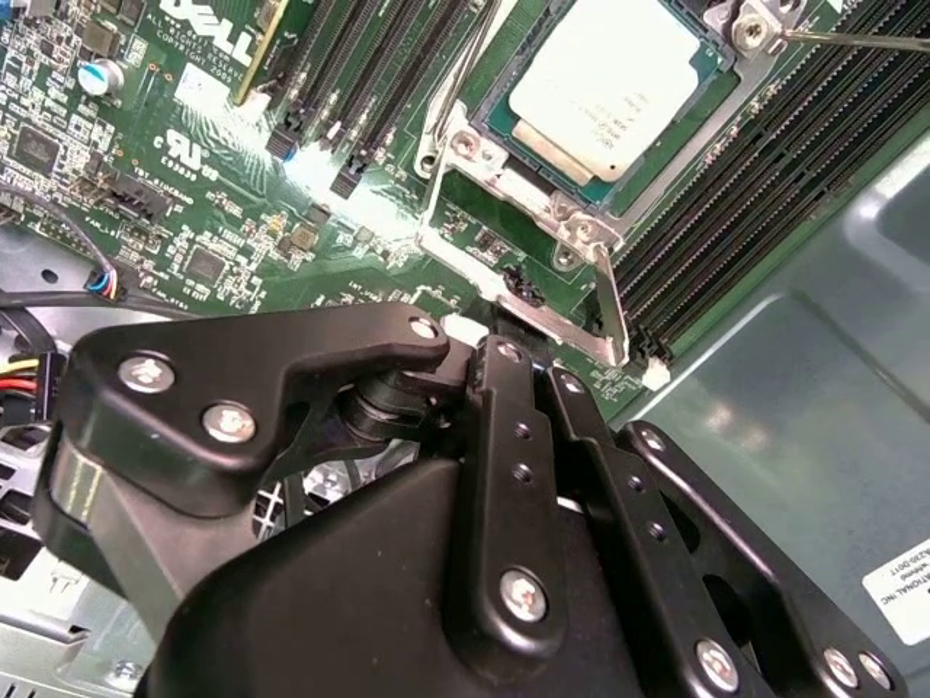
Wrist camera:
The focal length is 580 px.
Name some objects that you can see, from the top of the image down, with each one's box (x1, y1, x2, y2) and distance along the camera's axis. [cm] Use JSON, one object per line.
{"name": "black RAM slot", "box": [321, 0, 429, 147], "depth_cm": 15.7}
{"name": "black RAM slot", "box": [333, 0, 471, 198], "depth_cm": 15.7}
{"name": "green motherboard", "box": [0, 0, 927, 361], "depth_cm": 17.8}
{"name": "black RAM slot", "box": [615, 0, 908, 300], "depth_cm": 18.9}
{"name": "black RAM slot", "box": [266, 0, 365, 159], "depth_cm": 15.9}
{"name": "black RAM slot", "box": [301, 0, 382, 132], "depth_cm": 15.9}
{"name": "black RAM slot", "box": [269, 0, 339, 106], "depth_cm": 16.1}
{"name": "black RAM slot", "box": [626, 51, 895, 318], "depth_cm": 17.6}
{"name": "silver capacitor", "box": [77, 58, 125, 97], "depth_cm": 15.8}
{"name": "black RAM slot", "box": [660, 77, 930, 340], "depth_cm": 20.0}
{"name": "metal CPU socket bracket", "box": [417, 109, 629, 368], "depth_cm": 17.3}

